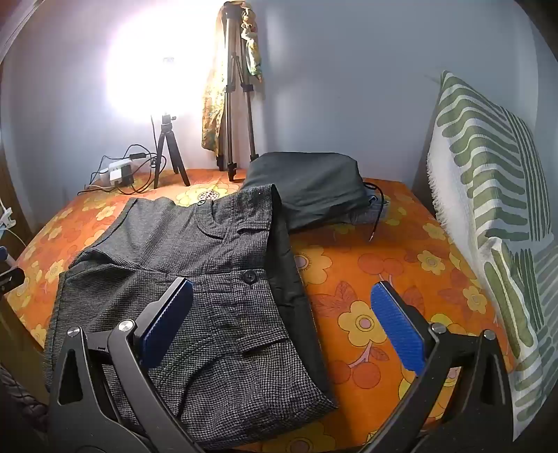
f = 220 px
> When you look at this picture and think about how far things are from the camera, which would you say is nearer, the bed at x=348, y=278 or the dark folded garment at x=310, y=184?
the bed
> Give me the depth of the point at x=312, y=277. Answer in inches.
12.1 inches
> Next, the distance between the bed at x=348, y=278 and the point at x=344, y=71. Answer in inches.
20.0 inches
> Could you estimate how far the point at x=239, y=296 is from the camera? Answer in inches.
9.7 inches
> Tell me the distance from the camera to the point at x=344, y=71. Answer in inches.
17.8 inches
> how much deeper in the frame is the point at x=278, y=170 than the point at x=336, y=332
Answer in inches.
9.4 inches
